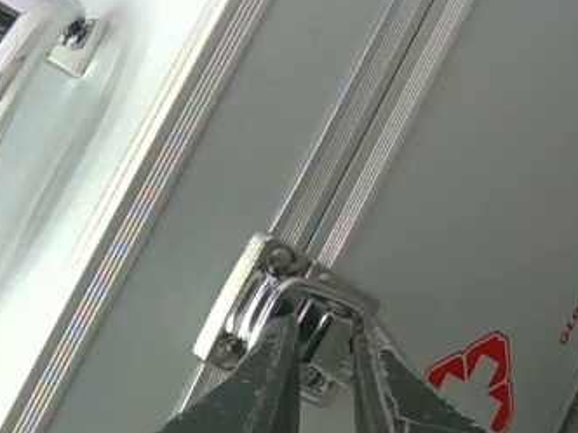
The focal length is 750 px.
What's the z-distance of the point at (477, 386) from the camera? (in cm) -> 19.1
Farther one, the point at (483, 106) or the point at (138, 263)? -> point at (483, 106)
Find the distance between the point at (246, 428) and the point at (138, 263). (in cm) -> 5.7
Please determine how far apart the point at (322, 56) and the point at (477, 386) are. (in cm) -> 9.5
